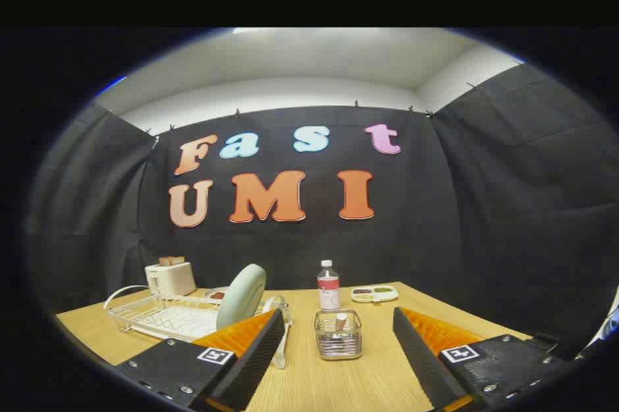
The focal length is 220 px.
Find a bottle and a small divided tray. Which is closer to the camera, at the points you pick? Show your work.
Bottle: pixel (328, 287), depth ≈ 58.4 cm
Small divided tray: pixel (374, 293), depth ≈ 71.0 cm
Depths: 58.4 < 71.0
Closer: bottle
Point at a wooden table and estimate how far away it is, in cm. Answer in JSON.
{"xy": [333, 388], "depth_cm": 24.4}
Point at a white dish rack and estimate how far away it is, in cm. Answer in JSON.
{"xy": [168, 315], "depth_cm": 45.2}
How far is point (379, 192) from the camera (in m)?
0.945
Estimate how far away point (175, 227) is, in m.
0.889
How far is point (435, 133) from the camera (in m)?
0.953
